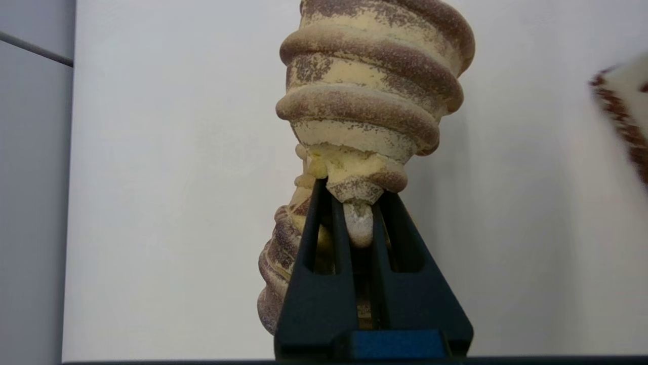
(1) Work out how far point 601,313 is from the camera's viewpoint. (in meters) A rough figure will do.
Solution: 0.15
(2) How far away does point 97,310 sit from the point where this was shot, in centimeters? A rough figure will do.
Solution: 25
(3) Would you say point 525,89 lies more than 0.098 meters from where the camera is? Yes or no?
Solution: Yes.
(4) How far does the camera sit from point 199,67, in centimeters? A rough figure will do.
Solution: 23
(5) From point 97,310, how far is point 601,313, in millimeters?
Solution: 322
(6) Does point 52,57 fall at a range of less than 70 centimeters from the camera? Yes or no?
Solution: Yes.
